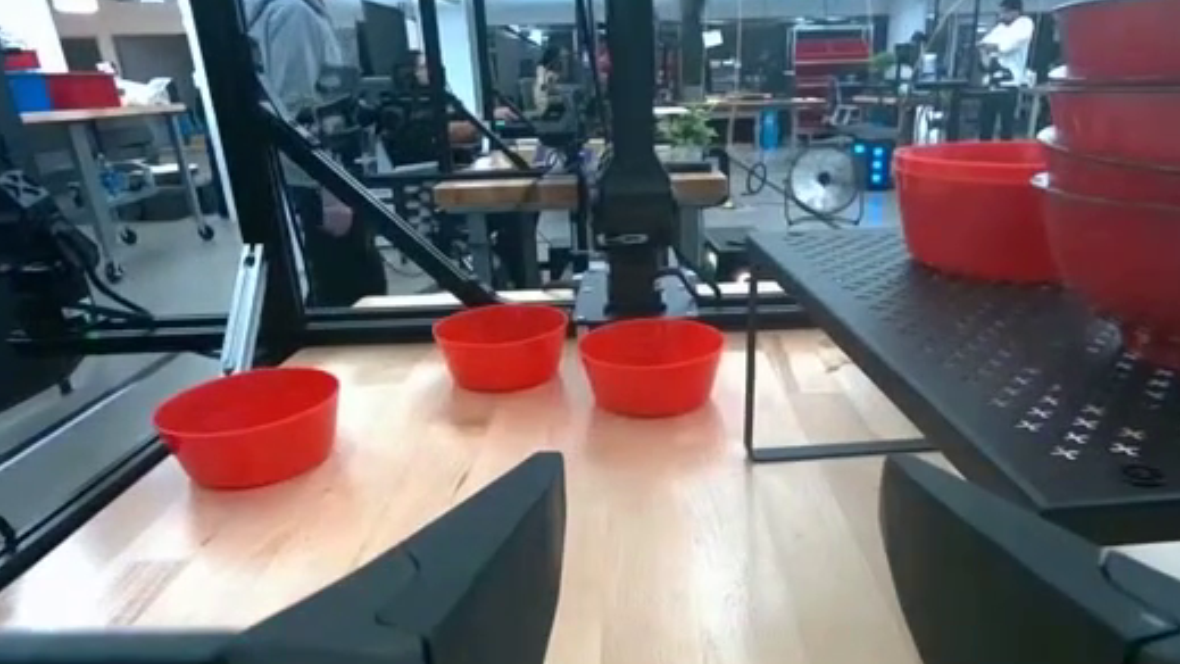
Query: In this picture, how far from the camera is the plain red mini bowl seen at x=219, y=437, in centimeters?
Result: Roughly 48.7 cm.
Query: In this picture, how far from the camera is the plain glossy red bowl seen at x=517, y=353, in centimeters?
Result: Roughly 65.3 cm.
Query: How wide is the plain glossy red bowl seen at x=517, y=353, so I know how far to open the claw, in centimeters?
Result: Roughly 10.6 cm.
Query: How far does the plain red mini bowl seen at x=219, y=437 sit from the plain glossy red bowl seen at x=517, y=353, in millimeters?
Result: Roughly 245 mm.
